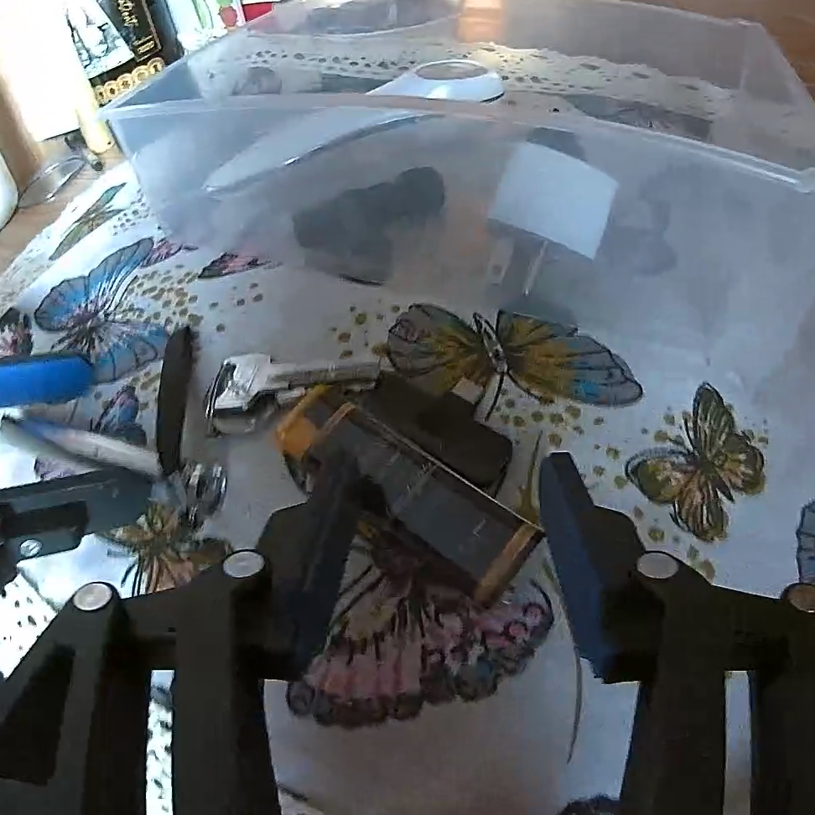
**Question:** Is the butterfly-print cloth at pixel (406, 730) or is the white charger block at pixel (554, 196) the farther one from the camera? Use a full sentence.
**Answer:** When the butterfly-print cloth at pixel (406, 730) and the white charger block at pixel (554, 196) are compared by camera distance, the farther is the white charger block.

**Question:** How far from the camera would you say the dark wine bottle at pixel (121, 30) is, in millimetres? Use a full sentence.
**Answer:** Relative to the camera, the dark wine bottle at pixel (121, 30) sits at a depth of 234 mm.

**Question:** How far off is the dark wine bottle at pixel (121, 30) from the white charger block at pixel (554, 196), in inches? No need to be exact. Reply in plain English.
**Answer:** Straight-line distance, the white charger block at pixel (554, 196) to the dark wine bottle at pixel (121, 30): 12 in.

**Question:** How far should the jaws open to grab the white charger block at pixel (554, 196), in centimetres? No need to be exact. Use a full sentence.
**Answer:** The width across the white charger block at pixel (554, 196) works out to 3 cm.

